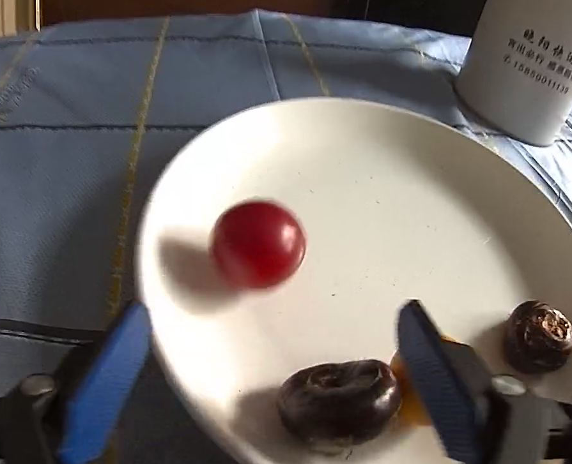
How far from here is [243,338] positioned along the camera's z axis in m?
0.166

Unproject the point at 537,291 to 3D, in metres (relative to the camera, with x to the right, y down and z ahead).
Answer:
(0.156, 0.040, 0.206)

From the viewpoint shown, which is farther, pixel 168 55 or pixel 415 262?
pixel 168 55

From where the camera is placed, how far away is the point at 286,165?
240mm

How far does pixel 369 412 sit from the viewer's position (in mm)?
116

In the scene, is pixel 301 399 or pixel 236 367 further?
pixel 236 367

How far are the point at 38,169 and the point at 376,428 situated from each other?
0.243m

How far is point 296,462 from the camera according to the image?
0.379ft

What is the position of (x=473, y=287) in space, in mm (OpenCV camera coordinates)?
(108, 33, 207)

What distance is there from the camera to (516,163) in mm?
321

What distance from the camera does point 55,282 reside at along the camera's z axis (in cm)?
17.3

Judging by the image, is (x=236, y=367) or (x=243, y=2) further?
(x=243, y=2)

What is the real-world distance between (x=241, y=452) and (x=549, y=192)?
13.07 inches

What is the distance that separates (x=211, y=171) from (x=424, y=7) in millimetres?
1043

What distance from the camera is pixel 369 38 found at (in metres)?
0.449

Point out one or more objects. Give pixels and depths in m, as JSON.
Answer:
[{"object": "red fruit", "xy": [259, 252], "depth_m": 0.154}]

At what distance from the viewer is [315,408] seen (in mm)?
117

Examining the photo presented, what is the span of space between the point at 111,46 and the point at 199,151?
0.249m
